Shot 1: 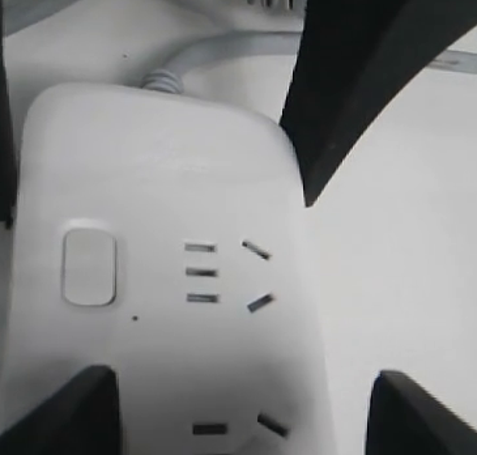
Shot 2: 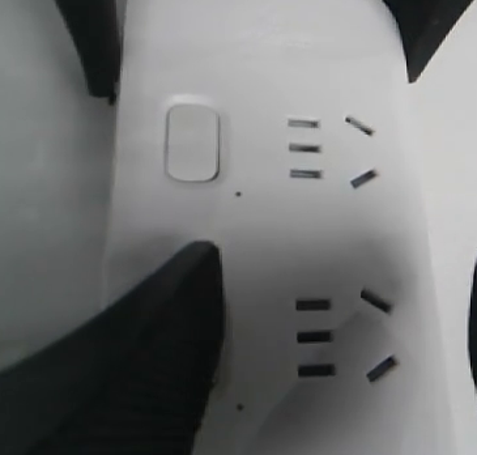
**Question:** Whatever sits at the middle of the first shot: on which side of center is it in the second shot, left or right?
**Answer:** right

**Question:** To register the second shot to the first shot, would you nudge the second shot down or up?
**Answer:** down

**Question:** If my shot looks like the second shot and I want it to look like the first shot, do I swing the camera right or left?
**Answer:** right

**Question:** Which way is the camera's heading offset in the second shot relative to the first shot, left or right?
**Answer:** left

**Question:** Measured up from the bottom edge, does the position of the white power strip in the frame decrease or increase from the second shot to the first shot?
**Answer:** decrease

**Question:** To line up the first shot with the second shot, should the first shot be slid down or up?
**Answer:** up

